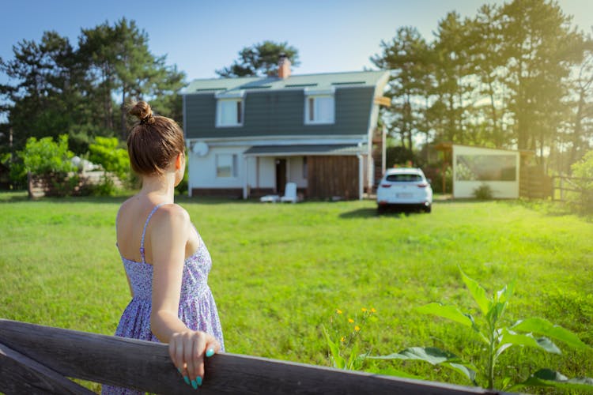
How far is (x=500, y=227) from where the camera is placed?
9703 mm

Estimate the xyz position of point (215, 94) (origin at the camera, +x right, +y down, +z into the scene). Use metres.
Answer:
(-4.29, -5.46, 23.52)

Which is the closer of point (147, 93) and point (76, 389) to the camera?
point (76, 389)

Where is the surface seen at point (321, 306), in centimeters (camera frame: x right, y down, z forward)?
(27, 117, 473)

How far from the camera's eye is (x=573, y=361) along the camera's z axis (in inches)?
126

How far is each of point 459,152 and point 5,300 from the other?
19.2 metres

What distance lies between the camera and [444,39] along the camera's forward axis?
8.58 metres

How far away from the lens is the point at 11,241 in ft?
25.7

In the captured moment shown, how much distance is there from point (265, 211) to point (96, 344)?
14020 mm

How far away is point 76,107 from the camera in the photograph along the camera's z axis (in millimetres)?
7953

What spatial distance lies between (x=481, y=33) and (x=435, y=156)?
1090 inches

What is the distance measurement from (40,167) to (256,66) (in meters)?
19.2

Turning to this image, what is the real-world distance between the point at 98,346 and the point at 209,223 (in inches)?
429

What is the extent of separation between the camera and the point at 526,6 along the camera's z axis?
4180 millimetres

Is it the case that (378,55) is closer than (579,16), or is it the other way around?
(579,16)

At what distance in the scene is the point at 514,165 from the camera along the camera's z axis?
19.9m

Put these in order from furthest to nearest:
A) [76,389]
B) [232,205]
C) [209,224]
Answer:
[232,205] > [209,224] > [76,389]

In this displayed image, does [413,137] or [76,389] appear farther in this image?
[413,137]

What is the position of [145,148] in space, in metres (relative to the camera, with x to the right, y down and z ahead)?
(-0.53, -0.17, 1.56)

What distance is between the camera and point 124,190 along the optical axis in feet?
63.6

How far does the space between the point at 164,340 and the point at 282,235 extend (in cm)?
852

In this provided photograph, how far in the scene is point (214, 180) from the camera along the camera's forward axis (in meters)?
23.8

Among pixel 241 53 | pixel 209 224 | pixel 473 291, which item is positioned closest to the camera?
pixel 473 291
